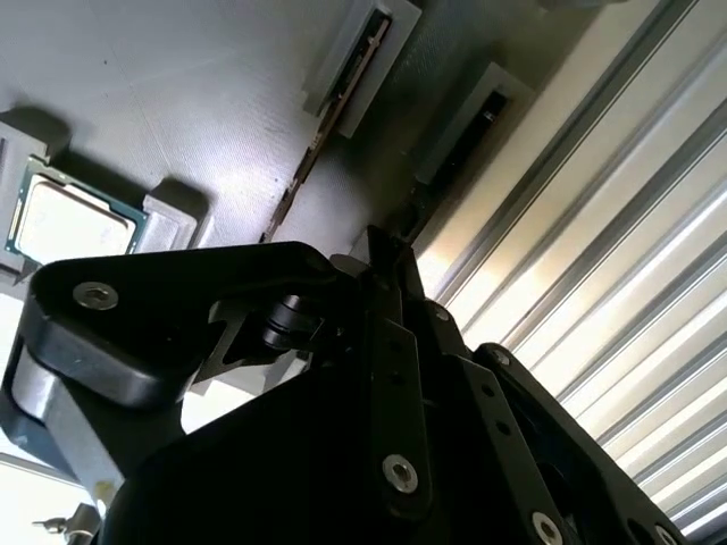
If I'm looking through this camera, how far away is pixel column 508, row 462? -> 7.2 centimetres
Depth of pixel column 217, row 390 from the viewer? -> 20.0 centimetres
Which of pixel column 561, row 384 or pixel column 220, row 318 is the shorter distance from the camera? -> Pixel column 220, row 318
Out of pixel column 724, row 383 and pixel column 25, row 340, which is closer in? -> Pixel column 25, row 340
What's the depth of pixel column 228, row 147 in this frame? -> 14.2 centimetres
